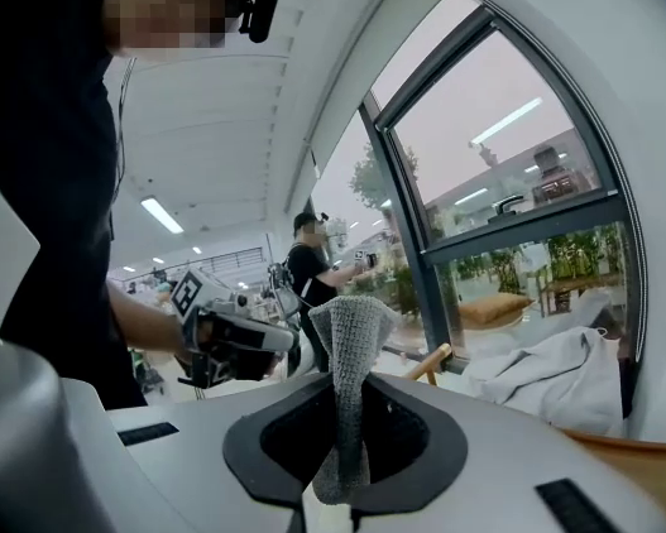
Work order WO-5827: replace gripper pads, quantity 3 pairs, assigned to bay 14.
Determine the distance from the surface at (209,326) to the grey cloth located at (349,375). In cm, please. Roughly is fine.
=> Best guess: 19 centimetres.
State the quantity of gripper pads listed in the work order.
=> The work order lists 3 pairs of gripper pads.
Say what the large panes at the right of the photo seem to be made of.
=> Clear glass
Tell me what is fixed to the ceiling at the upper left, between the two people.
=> It is a lit, elongated ceiling light.
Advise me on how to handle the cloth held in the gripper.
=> Keep a gentle but firm pinch on it so the soft fabric doesn't slip out.
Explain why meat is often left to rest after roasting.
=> Resting lets the juices settle back through the meat so less runs out when it is cut.
